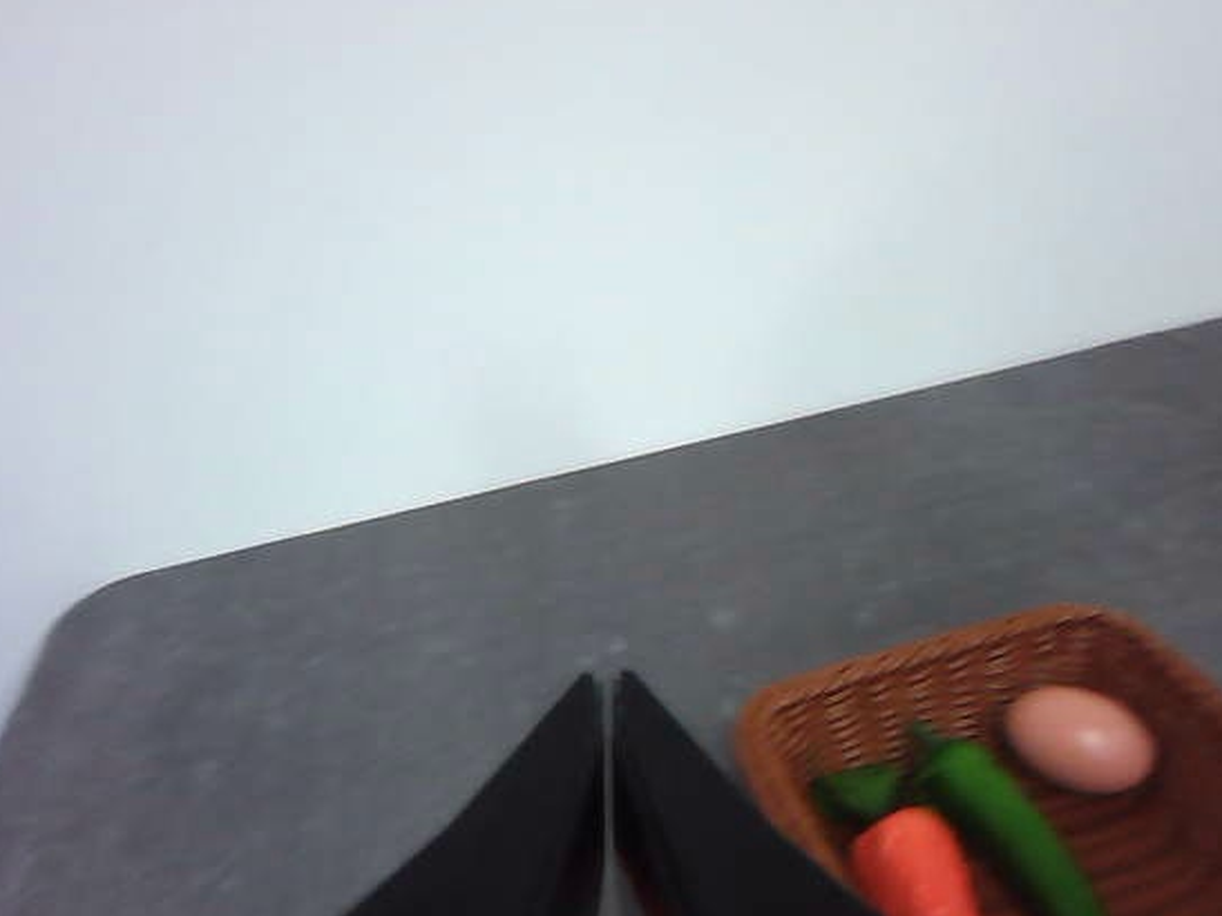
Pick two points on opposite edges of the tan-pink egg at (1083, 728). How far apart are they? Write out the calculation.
Physical span ~ 4.3 cm
Opposite edges: (1061, 785), (1098, 694)
Apparent span = sqrt((1098 - 1061)**2 + (785 - 694)**2) = 98 px
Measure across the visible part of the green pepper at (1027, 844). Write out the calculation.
Physical span ~ 2.7 cm
Opposite edges: (1000, 868), (1051, 825)
Apparent span = sqrt((1051 - 1000)**2 + (868 - 825)**2) = 67 px
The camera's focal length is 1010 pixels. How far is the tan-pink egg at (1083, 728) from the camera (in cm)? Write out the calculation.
Distance = focal length * physical span / apparent span = 1010 * 4.3 / 98 = 44.3 cm
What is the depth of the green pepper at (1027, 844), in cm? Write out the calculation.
Distance = focal length * physical span / apparent span = 1010 * 2.7 / 67 = 40.7 cm
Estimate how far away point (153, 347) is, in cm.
67.8
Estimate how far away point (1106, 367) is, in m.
0.786
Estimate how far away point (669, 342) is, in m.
0.745
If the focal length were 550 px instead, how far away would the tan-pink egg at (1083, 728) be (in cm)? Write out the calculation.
Distance = focal length * physical span / apparent span = 550 * 4.3 / 98 = 24.1 cm
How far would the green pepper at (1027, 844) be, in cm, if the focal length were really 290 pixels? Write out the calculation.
Distance = focal length * physical span / apparent span = 290 * 2.7 / 67 = 11.7 cm
